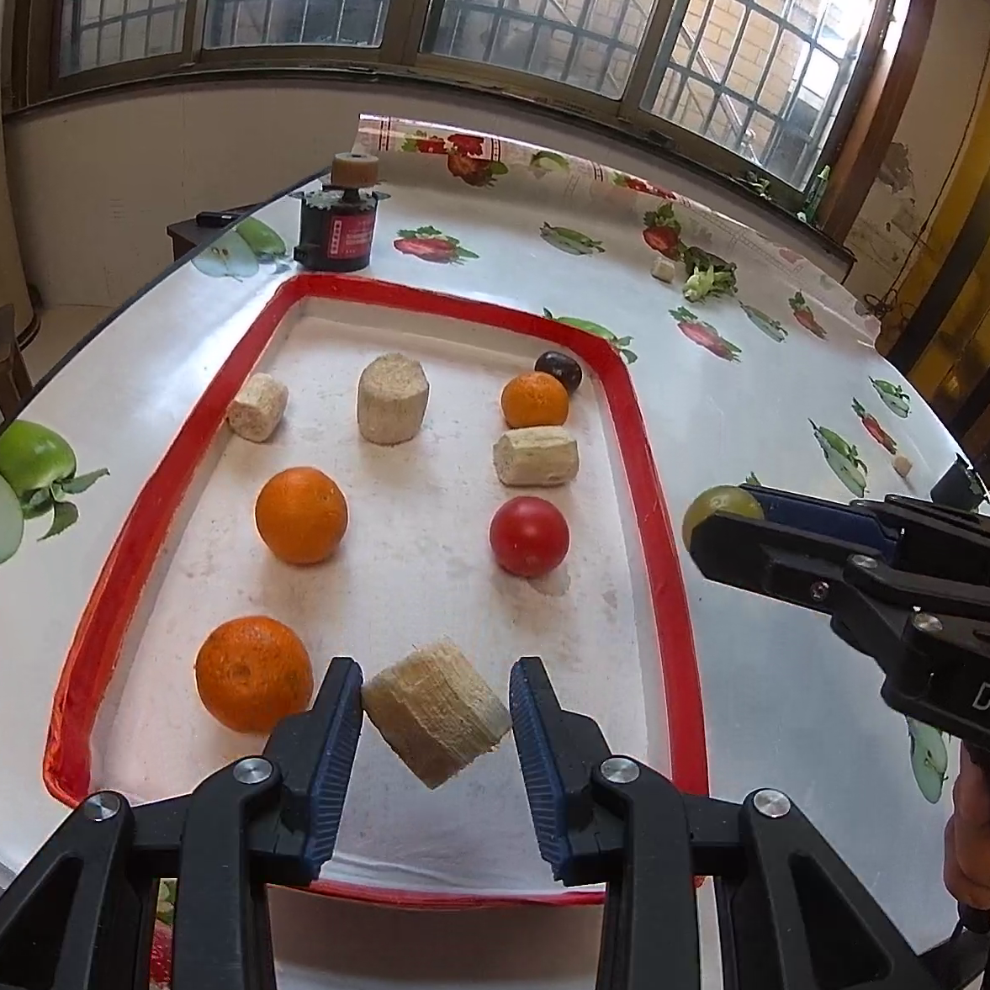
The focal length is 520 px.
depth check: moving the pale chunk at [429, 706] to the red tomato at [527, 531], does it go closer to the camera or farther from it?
farther

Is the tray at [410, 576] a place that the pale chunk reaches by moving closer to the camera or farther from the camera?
farther

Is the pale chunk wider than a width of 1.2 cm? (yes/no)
Yes

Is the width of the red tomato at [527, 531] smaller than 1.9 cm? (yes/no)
No

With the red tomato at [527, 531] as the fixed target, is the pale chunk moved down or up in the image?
up

